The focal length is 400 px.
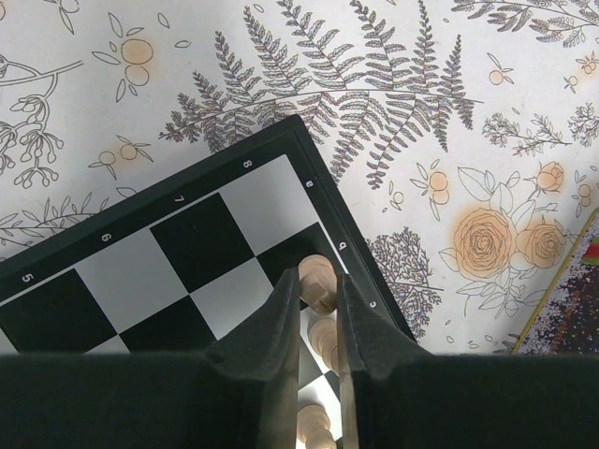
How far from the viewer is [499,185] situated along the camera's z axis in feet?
0.706

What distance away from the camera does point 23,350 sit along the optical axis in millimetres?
161

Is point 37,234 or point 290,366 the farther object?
point 37,234

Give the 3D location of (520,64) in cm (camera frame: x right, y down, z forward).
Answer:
(12.3, -8.9, 21.4)

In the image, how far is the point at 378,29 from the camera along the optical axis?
0.198 metres

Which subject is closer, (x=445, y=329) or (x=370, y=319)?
(x=370, y=319)

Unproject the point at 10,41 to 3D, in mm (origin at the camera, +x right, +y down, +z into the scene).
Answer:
(-116, -74, 170)

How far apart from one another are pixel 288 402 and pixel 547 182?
210 millimetres

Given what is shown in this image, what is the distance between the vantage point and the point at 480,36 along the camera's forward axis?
8.23 inches

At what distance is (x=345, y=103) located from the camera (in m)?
0.197

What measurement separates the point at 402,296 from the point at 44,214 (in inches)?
6.67

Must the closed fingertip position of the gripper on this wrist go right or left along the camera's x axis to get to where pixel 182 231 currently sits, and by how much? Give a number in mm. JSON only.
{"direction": "left", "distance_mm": 56}

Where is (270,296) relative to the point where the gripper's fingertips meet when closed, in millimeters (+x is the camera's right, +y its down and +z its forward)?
(-16, 0, -34)

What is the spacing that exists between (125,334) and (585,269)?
0.233 m

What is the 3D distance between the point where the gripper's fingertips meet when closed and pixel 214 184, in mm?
61

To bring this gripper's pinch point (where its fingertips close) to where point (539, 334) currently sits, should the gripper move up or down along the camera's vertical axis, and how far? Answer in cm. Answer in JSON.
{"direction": "down", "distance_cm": 4.1}

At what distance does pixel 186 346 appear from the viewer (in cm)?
17.2

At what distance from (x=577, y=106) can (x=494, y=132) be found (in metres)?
0.059

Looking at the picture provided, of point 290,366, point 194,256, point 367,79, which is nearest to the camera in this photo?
point 290,366

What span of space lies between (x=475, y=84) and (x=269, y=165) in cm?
12.3

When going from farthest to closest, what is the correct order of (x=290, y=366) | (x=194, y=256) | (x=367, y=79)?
(x=367, y=79), (x=194, y=256), (x=290, y=366)

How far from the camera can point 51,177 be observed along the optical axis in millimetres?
175

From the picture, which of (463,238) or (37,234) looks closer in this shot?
(37,234)

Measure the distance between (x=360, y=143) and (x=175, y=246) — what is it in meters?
0.100

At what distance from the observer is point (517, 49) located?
0.213 m

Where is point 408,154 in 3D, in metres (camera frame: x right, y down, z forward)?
(0.056, -0.036, 0.204)

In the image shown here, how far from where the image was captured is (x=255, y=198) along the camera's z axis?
175mm
